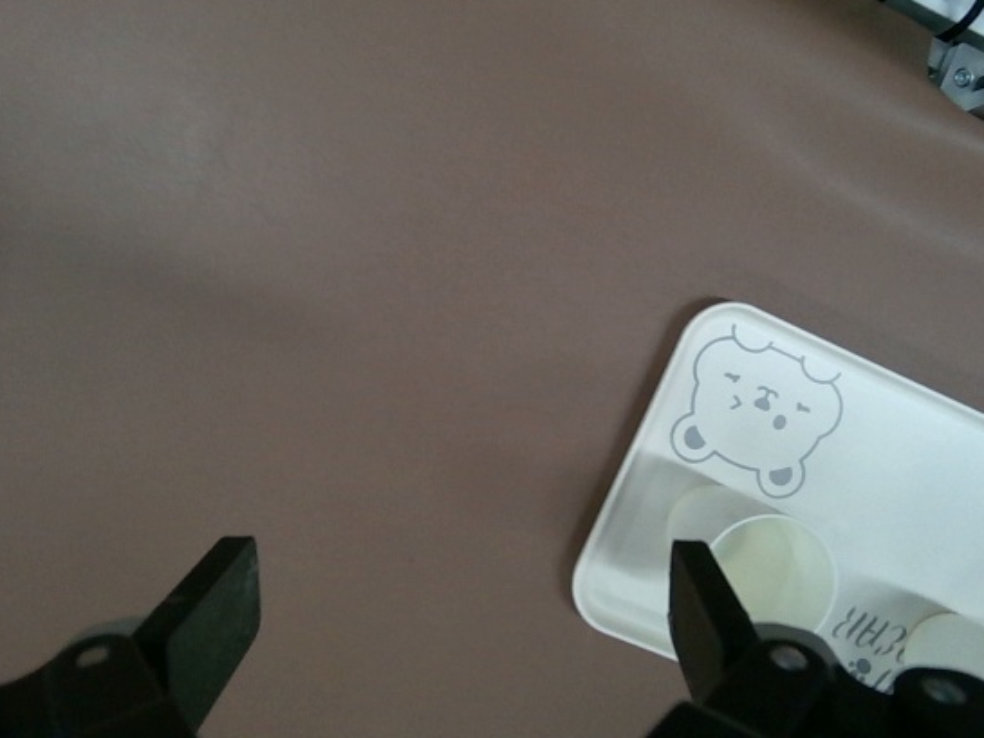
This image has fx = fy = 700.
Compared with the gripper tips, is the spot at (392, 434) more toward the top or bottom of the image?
top

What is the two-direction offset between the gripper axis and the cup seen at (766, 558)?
right: 6.4 in / down: 4.1 in

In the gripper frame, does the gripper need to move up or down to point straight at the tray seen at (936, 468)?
down

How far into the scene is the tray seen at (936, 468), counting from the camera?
about 17.7 in

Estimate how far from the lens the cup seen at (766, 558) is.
about 16.1 in

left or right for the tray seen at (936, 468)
right

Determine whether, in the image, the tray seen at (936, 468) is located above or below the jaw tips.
above

